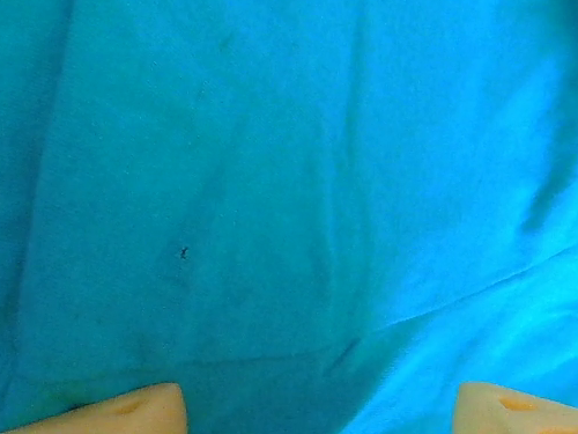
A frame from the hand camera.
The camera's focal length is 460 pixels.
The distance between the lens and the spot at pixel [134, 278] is 8.6 cm.
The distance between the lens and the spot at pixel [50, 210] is 8.1 cm.
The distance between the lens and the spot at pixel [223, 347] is 9.3 cm.
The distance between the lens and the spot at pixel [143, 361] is 8.8 cm.
